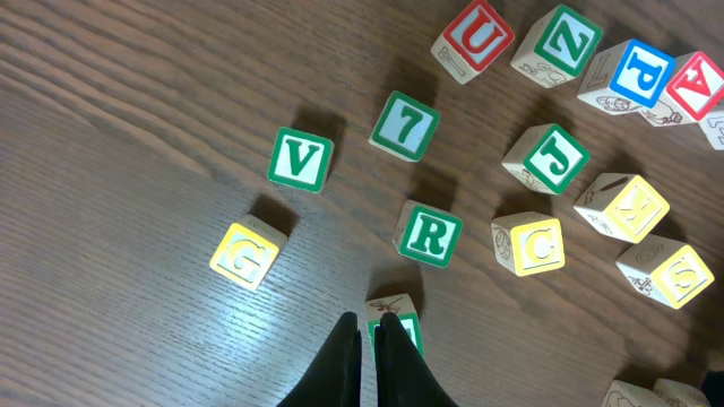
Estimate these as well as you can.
[INFO] lens-to-surface at [425, 383] distance (centimeters): 6
[INFO] the surface at [52, 211] depth value (centimeters): 23
[INFO] the surface at [591, 126] camera depth (centimeters): 23
